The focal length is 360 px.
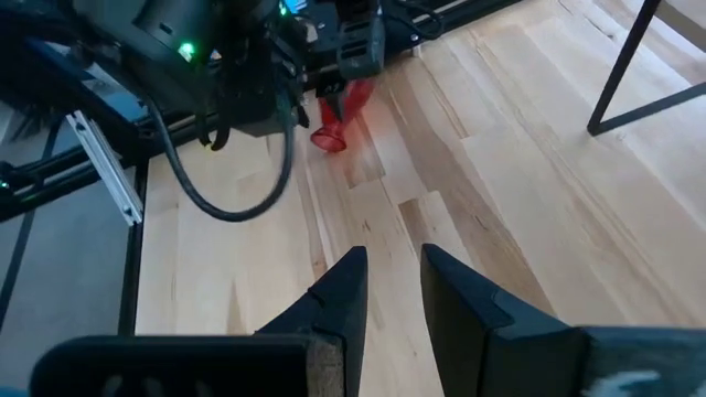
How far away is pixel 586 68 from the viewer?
0.390 m

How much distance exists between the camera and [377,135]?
42.7 cm

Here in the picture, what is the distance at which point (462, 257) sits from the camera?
1.081ft

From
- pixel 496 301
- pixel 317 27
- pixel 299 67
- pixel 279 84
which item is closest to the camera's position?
pixel 496 301

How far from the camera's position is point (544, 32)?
1.417 feet

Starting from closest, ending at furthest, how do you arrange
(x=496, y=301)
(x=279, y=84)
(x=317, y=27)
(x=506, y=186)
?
1. (x=496, y=301)
2. (x=279, y=84)
3. (x=506, y=186)
4. (x=317, y=27)

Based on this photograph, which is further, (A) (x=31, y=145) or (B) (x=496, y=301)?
(A) (x=31, y=145)

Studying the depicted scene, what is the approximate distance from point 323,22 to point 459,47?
0.201m

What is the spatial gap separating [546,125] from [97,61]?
0.386m

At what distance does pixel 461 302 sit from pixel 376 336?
0.877 ft

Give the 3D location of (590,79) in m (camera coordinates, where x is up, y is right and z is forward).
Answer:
(0.129, 0.249, 0.382)

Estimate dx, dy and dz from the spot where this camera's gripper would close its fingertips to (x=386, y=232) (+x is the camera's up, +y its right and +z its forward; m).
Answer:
(-0.015, 0.016, 0.254)

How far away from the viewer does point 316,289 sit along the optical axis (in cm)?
7.5

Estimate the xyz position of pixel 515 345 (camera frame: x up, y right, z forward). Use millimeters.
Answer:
(-22, 23, 52)

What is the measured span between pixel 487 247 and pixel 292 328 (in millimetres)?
297

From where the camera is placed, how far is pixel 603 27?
41.1 cm

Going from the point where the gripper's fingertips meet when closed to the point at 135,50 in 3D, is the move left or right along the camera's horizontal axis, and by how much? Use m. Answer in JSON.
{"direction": "left", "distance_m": 0.133}

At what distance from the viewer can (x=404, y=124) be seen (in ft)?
1.392

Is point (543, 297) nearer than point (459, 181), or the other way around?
point (543, 297)

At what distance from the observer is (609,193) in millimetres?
320

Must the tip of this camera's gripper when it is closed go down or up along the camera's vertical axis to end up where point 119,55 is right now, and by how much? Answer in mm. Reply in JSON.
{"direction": "up", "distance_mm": 100}

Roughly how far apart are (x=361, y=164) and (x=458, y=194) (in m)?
0.116

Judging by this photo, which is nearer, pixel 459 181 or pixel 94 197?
pixel 459 181

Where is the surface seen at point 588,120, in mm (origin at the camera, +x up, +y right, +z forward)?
(80, 232, 360)

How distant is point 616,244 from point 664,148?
0.361 feet

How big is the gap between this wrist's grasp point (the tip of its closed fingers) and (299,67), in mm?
220

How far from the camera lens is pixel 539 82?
1.308 ft
